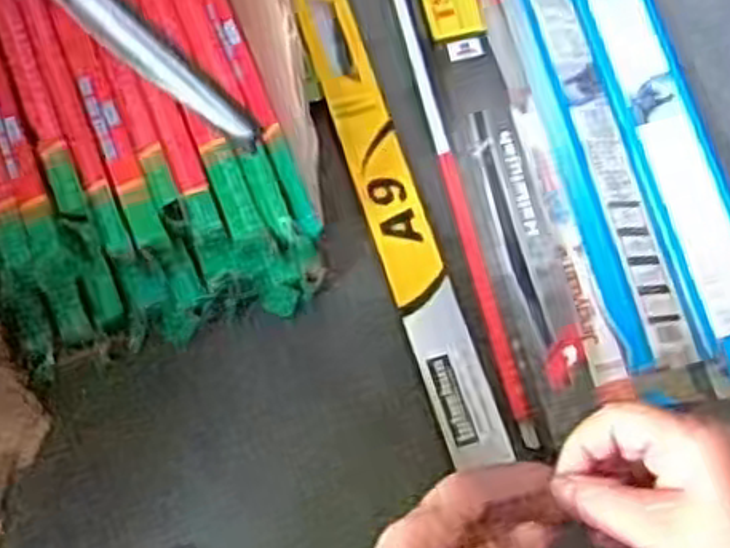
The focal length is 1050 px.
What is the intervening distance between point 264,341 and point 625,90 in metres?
0.405

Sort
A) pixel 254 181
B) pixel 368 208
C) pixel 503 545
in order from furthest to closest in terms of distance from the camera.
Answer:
1. pixel 368 208
2. pixel 254 181
3. pixel 503 545

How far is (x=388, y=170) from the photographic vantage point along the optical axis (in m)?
0.949

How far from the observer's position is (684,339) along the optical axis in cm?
89.9

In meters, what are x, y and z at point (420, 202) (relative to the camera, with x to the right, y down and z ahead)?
(0.051, -0.064, 0.951)

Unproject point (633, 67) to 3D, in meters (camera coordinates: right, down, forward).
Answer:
(0.250, -0.191, 0.986)

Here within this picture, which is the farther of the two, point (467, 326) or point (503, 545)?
point (467, 326)

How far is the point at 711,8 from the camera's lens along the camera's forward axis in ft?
3.393

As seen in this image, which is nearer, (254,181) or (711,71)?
(254,181)

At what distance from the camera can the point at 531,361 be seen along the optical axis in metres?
0.875

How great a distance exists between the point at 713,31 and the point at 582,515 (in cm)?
73.4

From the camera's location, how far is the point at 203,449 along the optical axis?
35.66 inches

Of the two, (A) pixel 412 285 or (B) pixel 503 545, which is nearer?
(B) pixel 503 545

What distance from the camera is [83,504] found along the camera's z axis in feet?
2.845

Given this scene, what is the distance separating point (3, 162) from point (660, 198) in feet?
1.847

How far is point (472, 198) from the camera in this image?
0.930 m

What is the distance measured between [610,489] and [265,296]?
1.704ft

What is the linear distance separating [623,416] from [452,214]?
52.5 cm

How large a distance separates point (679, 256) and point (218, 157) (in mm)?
408

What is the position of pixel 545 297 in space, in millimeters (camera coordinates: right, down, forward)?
(153, 21, 882)

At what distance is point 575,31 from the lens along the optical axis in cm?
98.4

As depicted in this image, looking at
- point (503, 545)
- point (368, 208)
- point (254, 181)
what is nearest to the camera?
point (503, 545)

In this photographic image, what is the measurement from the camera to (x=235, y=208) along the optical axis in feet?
2.794
